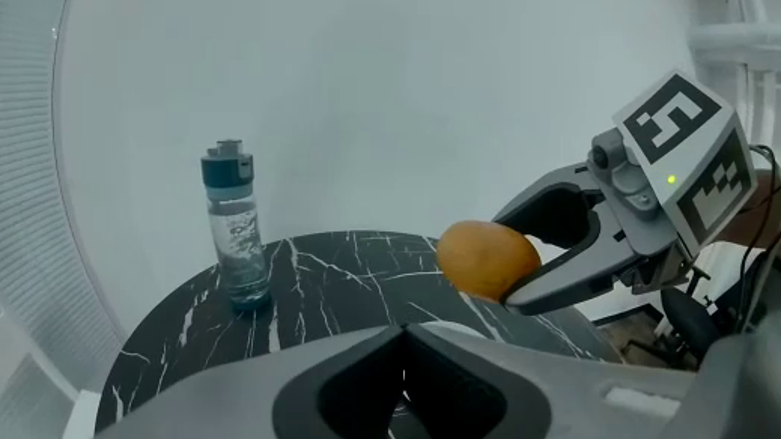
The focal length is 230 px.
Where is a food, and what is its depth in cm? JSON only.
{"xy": [485, 260], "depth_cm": 15.5}
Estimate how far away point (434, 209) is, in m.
0.697
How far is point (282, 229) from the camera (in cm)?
63.8
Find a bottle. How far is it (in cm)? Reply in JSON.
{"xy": [232, 220], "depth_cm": 26.2}
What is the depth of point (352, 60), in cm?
53.7
